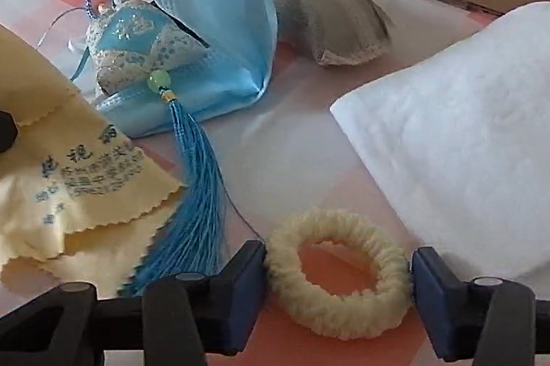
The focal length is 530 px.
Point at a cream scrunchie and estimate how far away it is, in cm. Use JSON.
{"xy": [364, 314], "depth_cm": 13.7}
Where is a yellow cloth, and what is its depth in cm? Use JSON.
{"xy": [73, 199], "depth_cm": 16.3}
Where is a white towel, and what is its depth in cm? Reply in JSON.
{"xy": [518, 138], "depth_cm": 18.3}
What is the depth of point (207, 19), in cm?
20.0
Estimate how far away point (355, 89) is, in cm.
23.5
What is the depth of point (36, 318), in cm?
7.5
